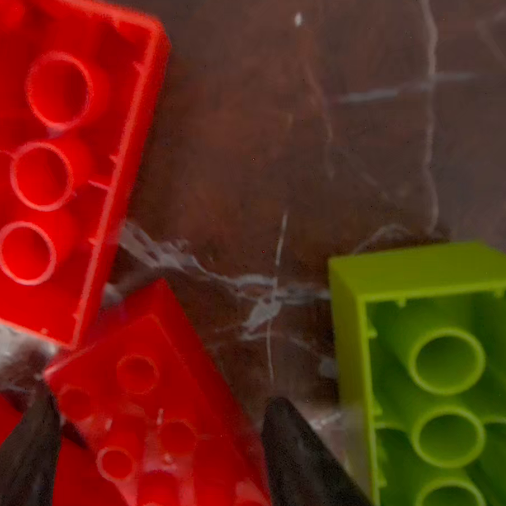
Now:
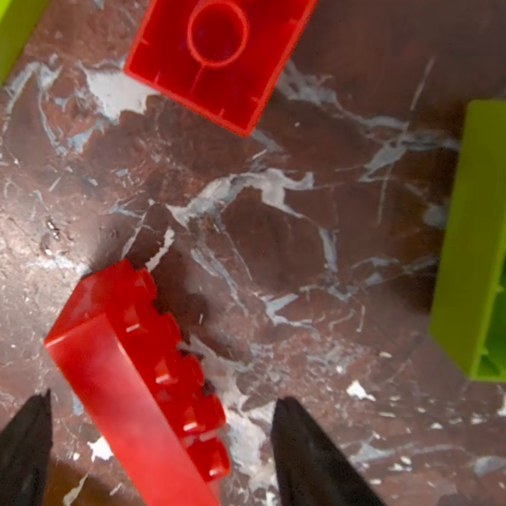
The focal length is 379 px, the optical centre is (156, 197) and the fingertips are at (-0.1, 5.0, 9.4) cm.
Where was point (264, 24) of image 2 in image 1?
[73, 234]
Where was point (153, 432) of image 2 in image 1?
out of view
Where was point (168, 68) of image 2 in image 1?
out of view
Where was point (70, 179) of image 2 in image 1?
out of view
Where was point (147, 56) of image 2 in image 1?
out of view
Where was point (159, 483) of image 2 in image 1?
out of view
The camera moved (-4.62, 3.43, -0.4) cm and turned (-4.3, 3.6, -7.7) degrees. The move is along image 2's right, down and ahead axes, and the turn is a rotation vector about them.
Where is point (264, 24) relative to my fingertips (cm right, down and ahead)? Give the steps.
Same point in image 1: (73, 234)
Lens distortion: small
Without the rotation = (73, 234) rotated by (4.3, -3.6, 7.7) degrees = (46, 193)
Parallax in x = 46 - 264 = -218 px
Pixels from centre = 46 - 156 = -110 px
Depth = (focal length * move right - pixels from centre * move ahead) / parallax = (379 * (-4.62) - (-110) * (-0.4)) / (-218) = (-1750.98 - 44) / (-218) = -1794.98 / (-218) = 8.2 cm
Right of the camera ≈ 2.3 cm
Down from the camera ≈ -3.5 cm
From the fingertips = (right, down, depth) - fingertips = (2.3, -3.5, 8.2) - (-0.1, 5.0, 9.4) = (2.4, -8.5, -1.2) cm
Would closing now pinch that exact spot? no
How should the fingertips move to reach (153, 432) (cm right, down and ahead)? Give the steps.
Same point in image 1: out of view, so can't triangulate
Depth ≈ 10.2 cm
Right of the camera ≈ -0.1 cm
Down from the camera ≈ 5.9 cm
From the fingertips = (right, down, depth) - fingertips = (-0.1, 5.9, 10.2) - (-0.1, 5.0, 9.4) = (0.0, 0.9, 0.8) cm
Would closing now pinch that exact spot? maybe
